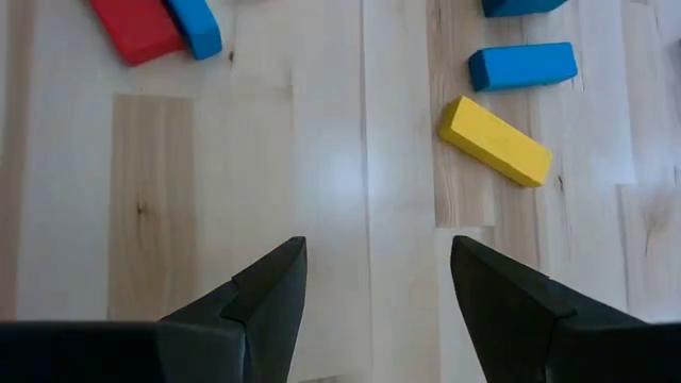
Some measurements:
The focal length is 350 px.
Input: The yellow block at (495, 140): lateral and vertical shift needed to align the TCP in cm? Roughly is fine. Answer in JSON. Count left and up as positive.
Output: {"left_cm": -8, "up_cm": 1}
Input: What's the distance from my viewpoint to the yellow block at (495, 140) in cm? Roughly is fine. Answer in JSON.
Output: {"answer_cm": 21}
